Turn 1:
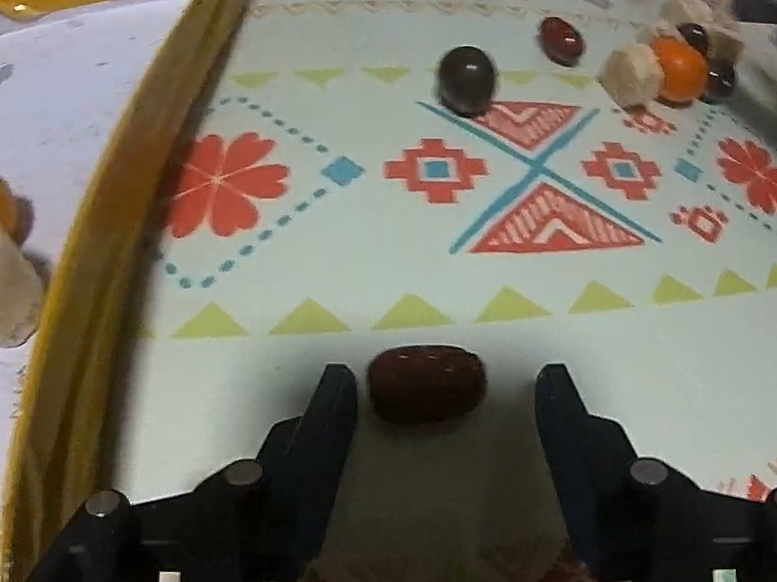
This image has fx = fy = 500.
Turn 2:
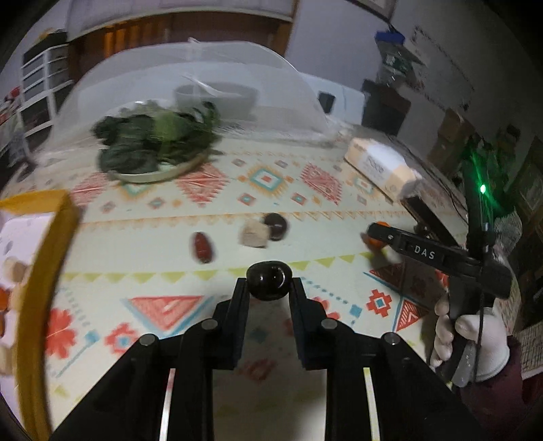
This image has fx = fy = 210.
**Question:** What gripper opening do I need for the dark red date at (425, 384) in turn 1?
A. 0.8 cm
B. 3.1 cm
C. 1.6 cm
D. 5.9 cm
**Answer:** B.

